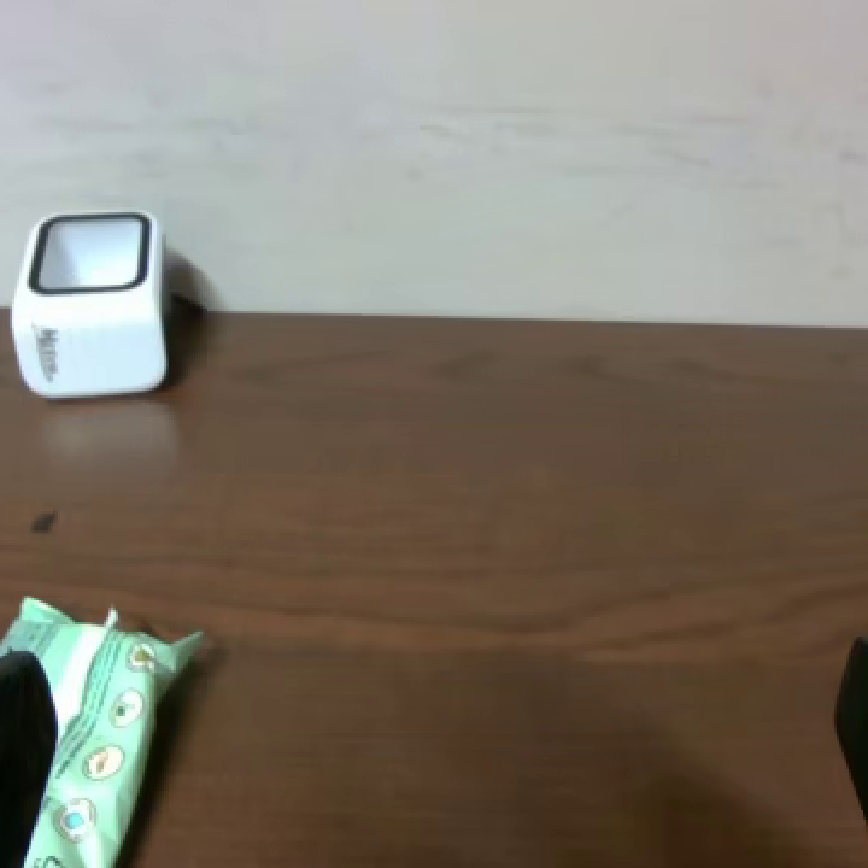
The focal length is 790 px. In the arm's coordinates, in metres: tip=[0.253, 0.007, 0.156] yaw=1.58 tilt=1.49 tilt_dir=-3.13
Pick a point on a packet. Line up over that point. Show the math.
Packet: at (97, 726)
Where the gripper would land: below the image
Error right in the image ≈ -0.109 m
Error up in the image ≈ 0.105 m
Image right, in the arm's axes = (cos(yaw), sin(yaw)) = (cos(1.58), sin(1.58)) = (-0.009, 1.000)
Image up, in the arm's axes = (-sin(yaw), cos(yaw)) = (-1.000, -0.009)
Move = error right × image right + error up × image up = -0.109 × (-0.009, 1.000) + 0.105 × (-1.000, -0.009) = (-0.104, -0.110) m
New position = tip + move = (0.253, 0.007) + (-0.104, -0.110) = (0.149, -0.103) m
Length of the move = √((-0.104)² + (-0.110)²) = 0.151 m
Lined up before moving (within 0.02 m)? 0.151 ≥ 0.02, so no
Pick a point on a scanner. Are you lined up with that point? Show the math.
Scanner: at (95, 307)
Where the gripper would land: below the image
Error right in the image ≈ -0.200 m
Error up in the image ≈ 0.366 m
Image right, in the arm's axes = (cos(yaw), sin(yaw)) = (cos(1.58), sin(1.58)) = (-0.009, 1.000)
Image up, in the arm's axes = (-sin(yaw), cos(yaw)) = (-1.000, -0.009)
Move = error right × image right + error up × image up = -0.200 × (-0.009, 1.000) + 0.366 × (-1.000, -0.009) = (-0.364, -0.203) m
New position = tip + move = (0.253, 0.007) + (-0.364, -0.203) = (-0.111, -0.196) m
Length of the move = √((-0.364)² + (-0.203)²) = 0.417 m
Lined up (within 0.02 m)? 0.417 ≥ 0.02, so no
